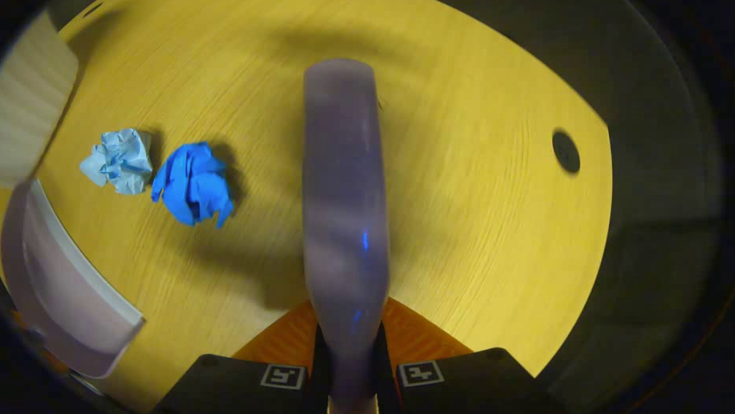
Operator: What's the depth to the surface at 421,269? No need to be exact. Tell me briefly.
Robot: About 16cm from the camera.
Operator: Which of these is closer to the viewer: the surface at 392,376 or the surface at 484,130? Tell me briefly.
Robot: The surface at 392,376 is in front.
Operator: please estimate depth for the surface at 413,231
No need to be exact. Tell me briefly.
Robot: Looks like 16cm.
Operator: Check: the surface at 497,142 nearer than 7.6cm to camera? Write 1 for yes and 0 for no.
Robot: 0
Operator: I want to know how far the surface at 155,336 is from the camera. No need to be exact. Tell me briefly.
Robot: That's 12cm.
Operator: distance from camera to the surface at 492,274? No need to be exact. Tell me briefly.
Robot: 17cm from the camera.
